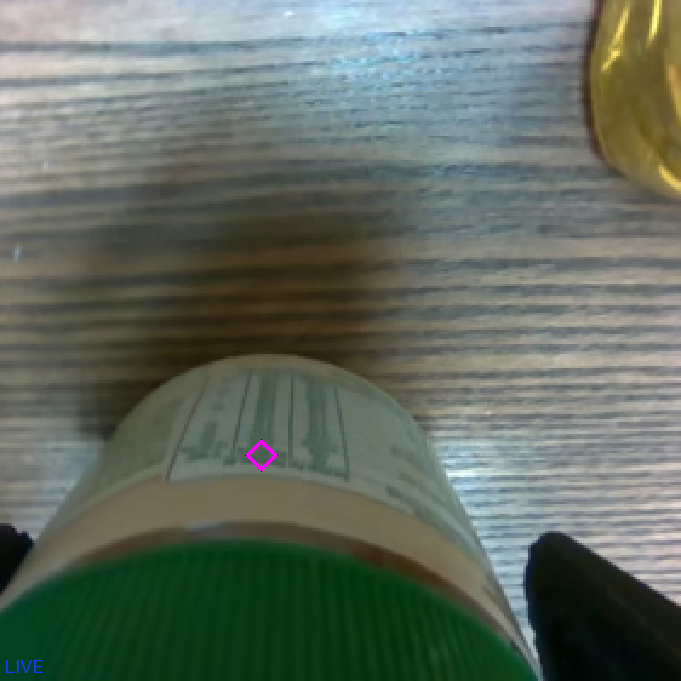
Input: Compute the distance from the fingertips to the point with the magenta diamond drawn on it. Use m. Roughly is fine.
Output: 0.03
